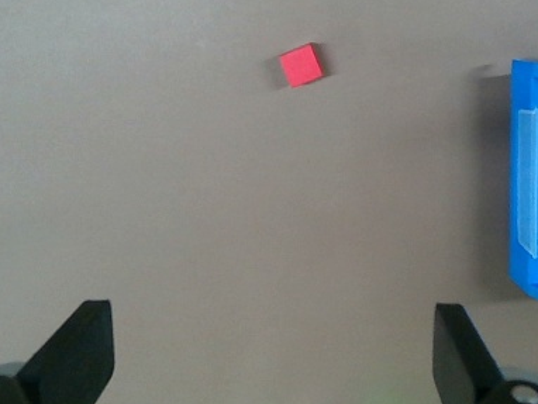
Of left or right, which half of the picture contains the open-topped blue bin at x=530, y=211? Right
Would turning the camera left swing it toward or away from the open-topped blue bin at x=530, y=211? Away from
